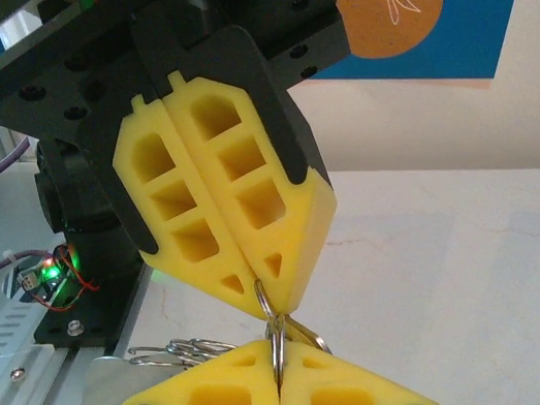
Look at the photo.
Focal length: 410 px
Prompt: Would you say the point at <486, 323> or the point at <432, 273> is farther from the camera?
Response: The point at <432, 273>

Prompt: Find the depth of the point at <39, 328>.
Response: 340 mm

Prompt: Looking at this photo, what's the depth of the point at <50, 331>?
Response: 336 mm

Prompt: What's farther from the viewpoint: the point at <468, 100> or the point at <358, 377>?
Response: The point at <468, 100>

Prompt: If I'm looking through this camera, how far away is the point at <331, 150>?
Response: 691 mm

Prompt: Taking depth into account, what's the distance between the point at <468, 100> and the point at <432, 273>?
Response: 375 mm

